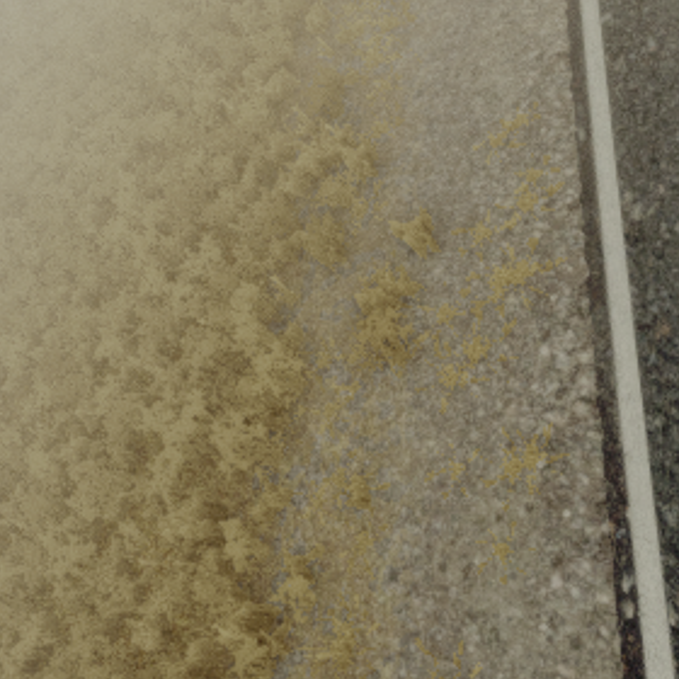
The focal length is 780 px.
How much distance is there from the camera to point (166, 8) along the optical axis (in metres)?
11.9

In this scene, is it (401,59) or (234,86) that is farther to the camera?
(234,86)

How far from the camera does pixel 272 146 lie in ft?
30.0

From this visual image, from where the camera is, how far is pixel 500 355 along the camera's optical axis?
261 inches

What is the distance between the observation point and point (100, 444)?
9134mm

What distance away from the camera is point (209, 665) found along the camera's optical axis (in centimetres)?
735

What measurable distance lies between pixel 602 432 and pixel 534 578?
1.17 meters

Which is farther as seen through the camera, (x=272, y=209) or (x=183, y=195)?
(x=183, y=195)

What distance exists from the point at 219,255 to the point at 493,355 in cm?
365

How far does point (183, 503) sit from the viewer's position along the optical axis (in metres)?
7.80

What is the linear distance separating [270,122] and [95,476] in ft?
16.3

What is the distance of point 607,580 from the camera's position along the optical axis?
5.69 meters

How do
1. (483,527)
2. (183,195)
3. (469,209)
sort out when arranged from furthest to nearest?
(183,195), (469,209), (483,527)

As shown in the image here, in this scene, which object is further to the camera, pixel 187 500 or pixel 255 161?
pixel 255 161

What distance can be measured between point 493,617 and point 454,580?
1.29 feet

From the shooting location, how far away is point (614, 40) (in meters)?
7.09

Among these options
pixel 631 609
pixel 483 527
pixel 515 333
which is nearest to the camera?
pixel 631 609

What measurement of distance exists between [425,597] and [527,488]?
3.86 ft

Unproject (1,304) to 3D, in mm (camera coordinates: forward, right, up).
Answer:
(11633, -5239, 574)

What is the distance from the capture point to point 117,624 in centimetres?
821

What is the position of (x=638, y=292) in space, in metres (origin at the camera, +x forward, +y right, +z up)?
(6.14, 2.28, 0.40)

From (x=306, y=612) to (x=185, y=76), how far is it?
772 centimetres

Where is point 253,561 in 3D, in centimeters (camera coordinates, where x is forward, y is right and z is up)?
(720, -80, -195)
